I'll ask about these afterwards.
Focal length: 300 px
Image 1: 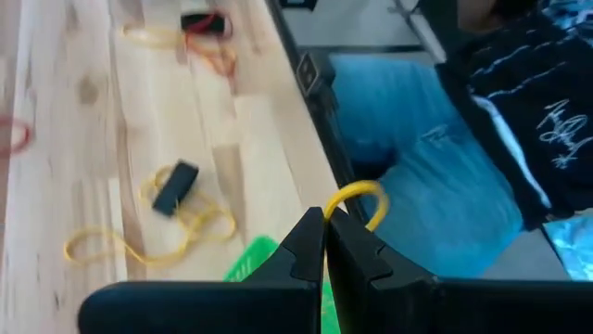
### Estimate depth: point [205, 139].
34.0 cm

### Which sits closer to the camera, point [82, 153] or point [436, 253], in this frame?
point [82, 153]

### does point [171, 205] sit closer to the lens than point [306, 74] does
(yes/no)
yes

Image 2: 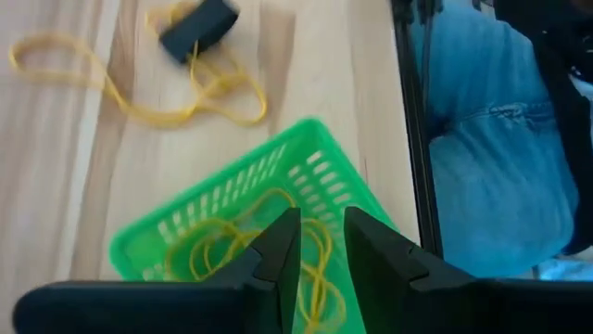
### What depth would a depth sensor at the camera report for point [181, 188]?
17.9 cm

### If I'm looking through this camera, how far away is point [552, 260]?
43.2 cm

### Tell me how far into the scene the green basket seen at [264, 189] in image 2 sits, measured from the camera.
19.2 cm

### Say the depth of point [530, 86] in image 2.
45.7 cm

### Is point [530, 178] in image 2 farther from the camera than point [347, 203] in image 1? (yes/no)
yes

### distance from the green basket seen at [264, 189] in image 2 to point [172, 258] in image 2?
6.6 cm

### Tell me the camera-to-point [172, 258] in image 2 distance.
16.1 cm

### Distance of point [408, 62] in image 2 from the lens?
28.1 cm

